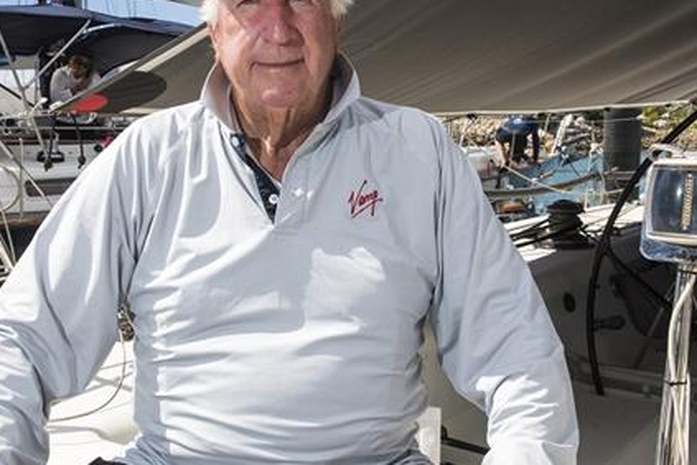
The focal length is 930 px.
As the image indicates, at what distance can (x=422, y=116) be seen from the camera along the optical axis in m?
1.82

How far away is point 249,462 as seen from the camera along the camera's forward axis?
5.16ft

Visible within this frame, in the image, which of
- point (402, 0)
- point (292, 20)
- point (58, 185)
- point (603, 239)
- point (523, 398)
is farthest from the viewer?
point (58, 185)

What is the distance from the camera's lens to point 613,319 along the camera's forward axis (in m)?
3.85

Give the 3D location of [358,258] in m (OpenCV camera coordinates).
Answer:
(0.02, 0.05, 1.66)

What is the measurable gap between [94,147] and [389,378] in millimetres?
8332

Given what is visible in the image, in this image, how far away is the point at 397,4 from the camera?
2865 millimetres

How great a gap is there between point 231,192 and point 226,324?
252mm

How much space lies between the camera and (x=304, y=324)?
1620 mm

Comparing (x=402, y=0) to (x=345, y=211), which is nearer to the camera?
(x=345, y=211)

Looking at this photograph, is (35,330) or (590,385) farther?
(590,385)

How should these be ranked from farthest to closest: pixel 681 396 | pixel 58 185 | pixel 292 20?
1. pixel 58 185
2. pixel 292 20
3. pixel 681 396

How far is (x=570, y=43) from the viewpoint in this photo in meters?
3.58

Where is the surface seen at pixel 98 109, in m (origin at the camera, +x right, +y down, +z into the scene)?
(-0.93, -0.46, 3.41)

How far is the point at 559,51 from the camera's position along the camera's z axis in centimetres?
366

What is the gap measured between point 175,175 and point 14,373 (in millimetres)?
474

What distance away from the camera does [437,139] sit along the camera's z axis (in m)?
1.79

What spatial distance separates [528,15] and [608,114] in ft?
14.8

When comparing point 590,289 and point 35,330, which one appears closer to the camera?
point 35,330

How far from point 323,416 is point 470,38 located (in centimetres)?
206

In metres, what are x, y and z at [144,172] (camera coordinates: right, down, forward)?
(-0.39, -0.11, 1.73)

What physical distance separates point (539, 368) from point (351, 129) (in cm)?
58

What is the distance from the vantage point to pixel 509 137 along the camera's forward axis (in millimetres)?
17066
